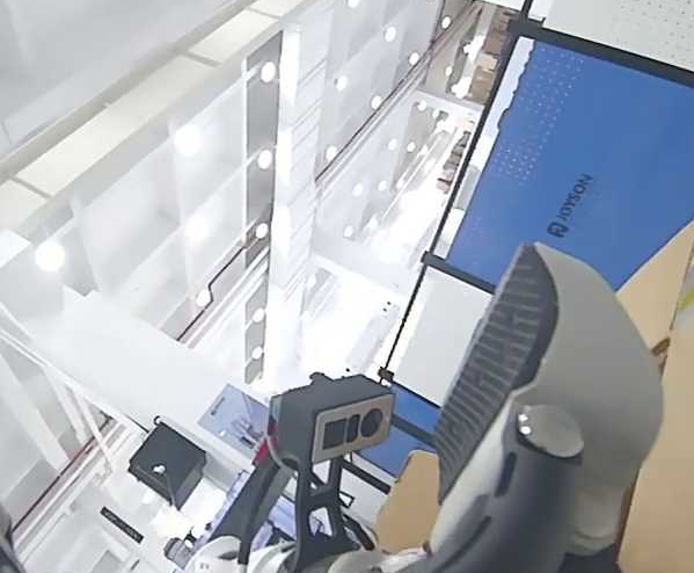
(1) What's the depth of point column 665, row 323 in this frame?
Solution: 1.4 feet
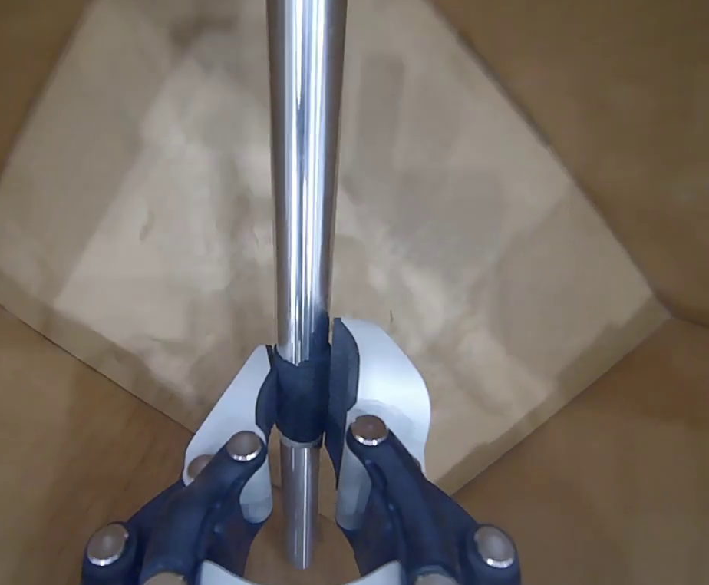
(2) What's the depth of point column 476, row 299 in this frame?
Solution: 0.6 feet
